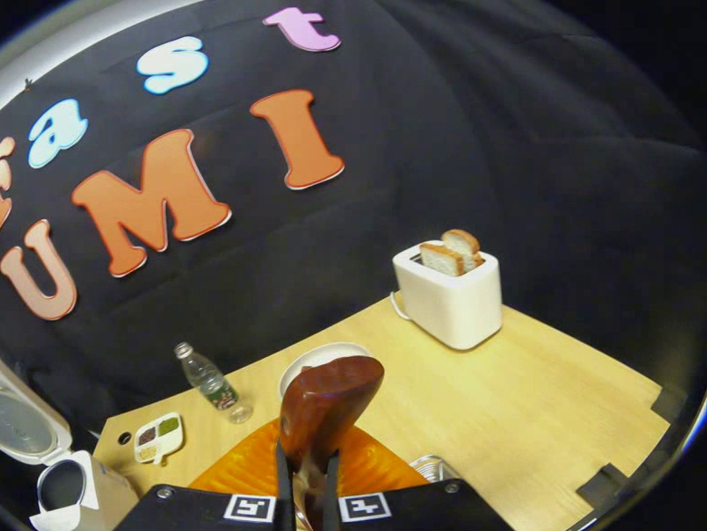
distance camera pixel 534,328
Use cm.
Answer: 47.9 centimeters
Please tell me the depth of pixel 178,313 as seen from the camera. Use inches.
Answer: 26.0 inches
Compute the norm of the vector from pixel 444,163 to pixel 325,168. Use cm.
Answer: 40.0 centimeters
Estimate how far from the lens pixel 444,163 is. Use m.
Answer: 0.857 meters
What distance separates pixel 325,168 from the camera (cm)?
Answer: 72.9 centimeters
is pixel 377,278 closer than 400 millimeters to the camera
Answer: No
